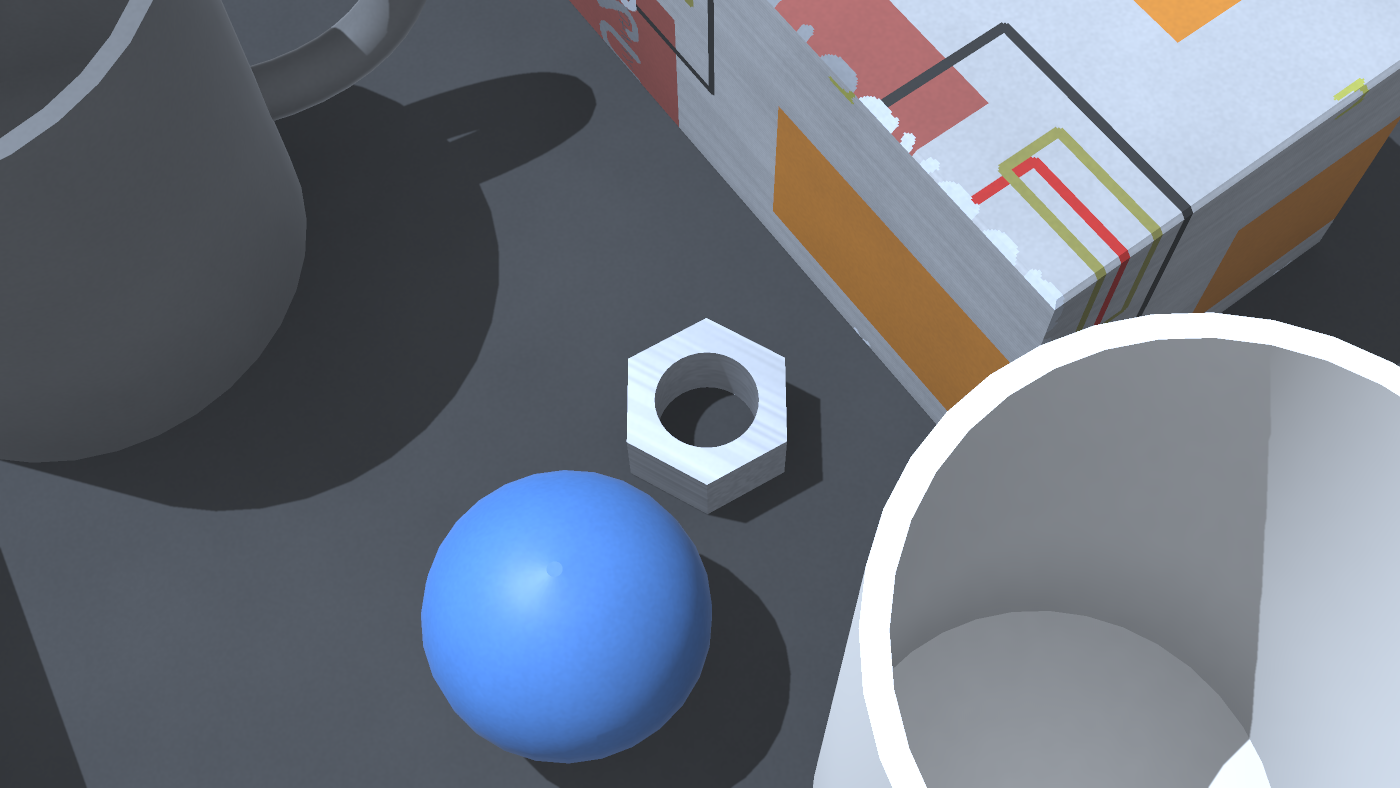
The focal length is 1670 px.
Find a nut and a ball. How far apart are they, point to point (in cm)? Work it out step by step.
Nut: at (701, 368), depth ≈ 27.9 cm
Ball: at (566, 616), depth ≈ 22.6 cm
Difference in the image plane ≈ 3.9 cm
Depth difference = 27.9 − 22.6 = 5.3 cm
Total distance = √(difference in the image plane² + depth difference²) = √(3.9² + 5.3²) = 6.6 cm
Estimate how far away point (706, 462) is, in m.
0.265
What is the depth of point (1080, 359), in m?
0.175
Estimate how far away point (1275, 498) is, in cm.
20.4
